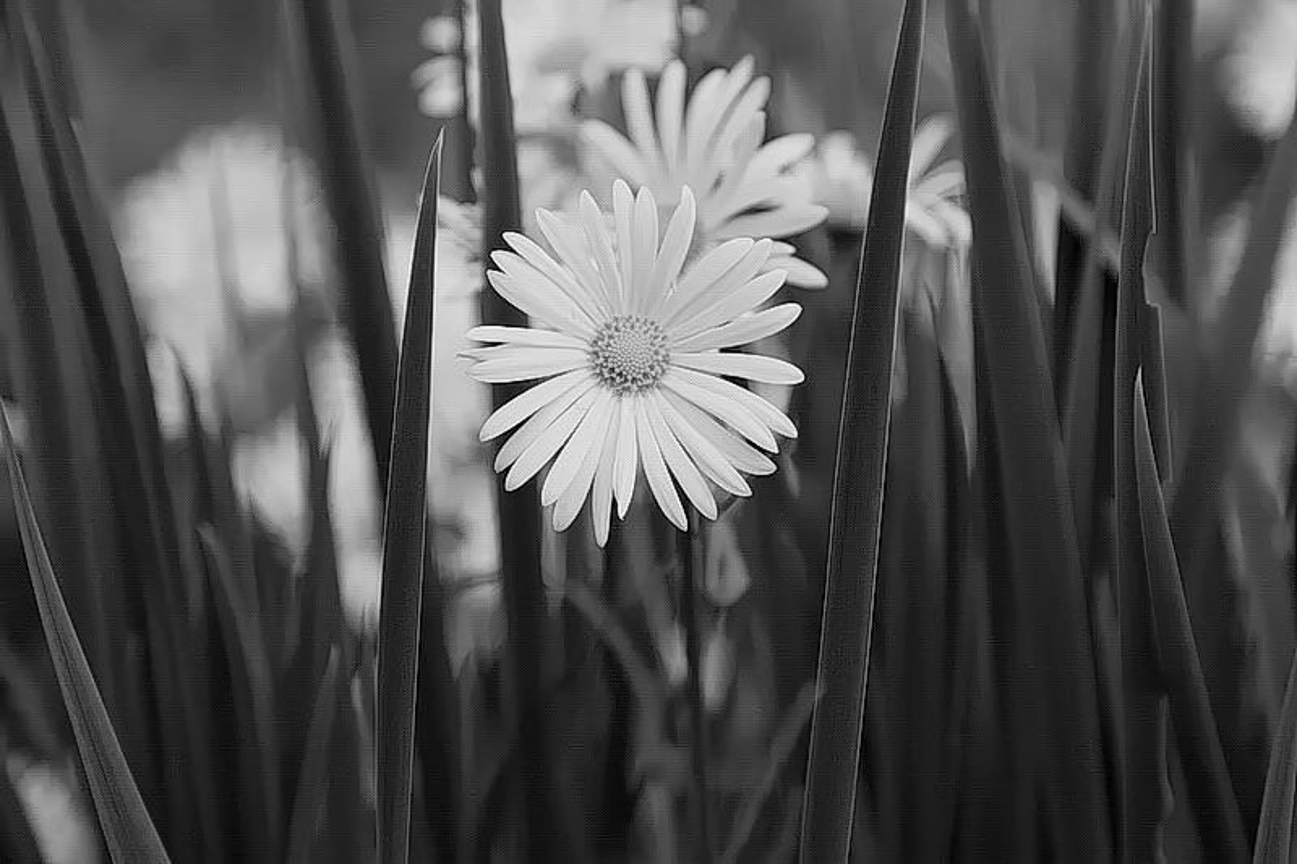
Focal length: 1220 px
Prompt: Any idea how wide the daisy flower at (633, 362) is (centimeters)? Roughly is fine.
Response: 6

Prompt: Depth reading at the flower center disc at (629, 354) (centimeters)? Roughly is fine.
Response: 22

